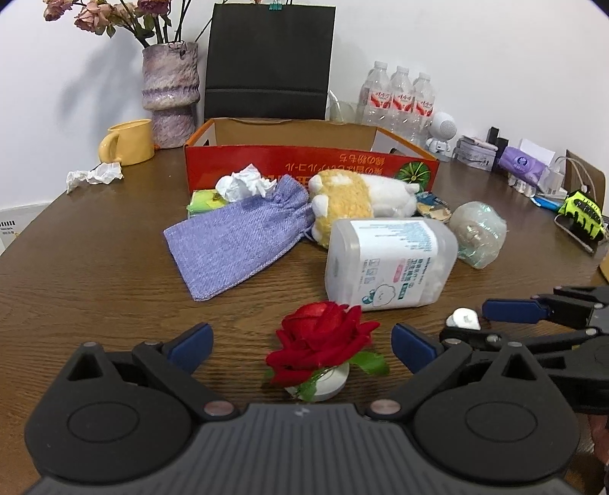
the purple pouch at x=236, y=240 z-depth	22.7 centimeters
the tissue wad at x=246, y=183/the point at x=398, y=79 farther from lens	the point at x=398, y=79
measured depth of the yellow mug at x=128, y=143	43.1 centimeters
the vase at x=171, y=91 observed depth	46.8 centimeters
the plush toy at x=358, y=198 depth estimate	24.8 centimeters
